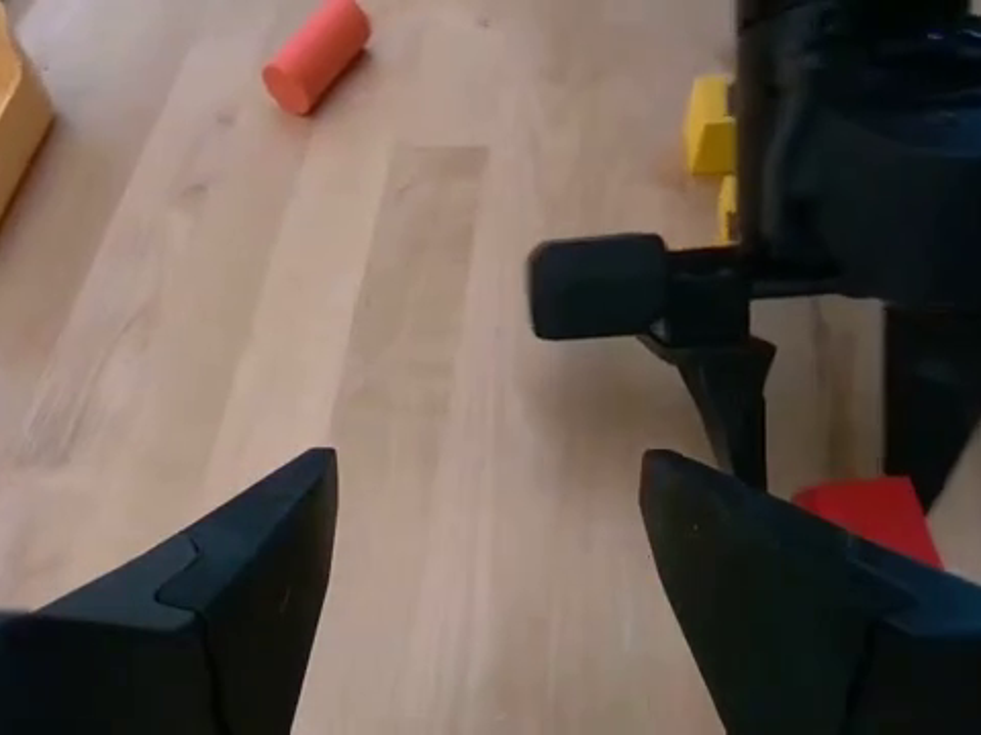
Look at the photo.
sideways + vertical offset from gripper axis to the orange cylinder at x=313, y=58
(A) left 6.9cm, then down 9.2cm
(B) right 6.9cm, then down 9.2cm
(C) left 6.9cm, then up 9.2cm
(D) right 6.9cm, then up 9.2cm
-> (C) left 6.9cm, then up 9.2cm
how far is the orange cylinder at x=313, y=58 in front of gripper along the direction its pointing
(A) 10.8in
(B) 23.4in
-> (A) 10.8in
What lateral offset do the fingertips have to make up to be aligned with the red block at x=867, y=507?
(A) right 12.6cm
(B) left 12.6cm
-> (A) right 12.6cm
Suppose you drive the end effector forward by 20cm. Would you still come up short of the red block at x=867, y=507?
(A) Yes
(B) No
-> (B) No
